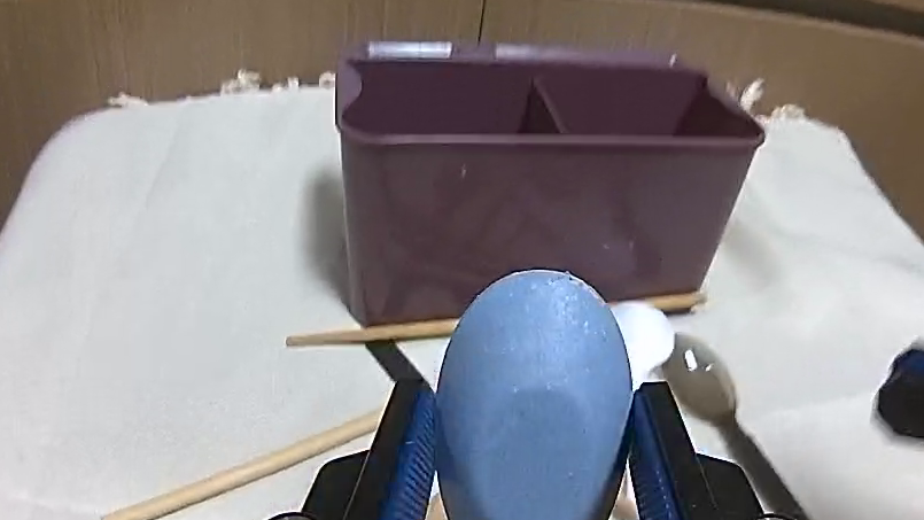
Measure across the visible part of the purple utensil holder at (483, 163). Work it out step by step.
Real size ≈ 17.7 cm
Edges: (344, 186), (752, 156)
Apparent size = √((752 - 344)² + (186 - 156)²) = 409 px
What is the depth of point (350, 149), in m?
0.265
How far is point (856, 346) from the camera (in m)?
0.357
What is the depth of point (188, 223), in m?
0.355
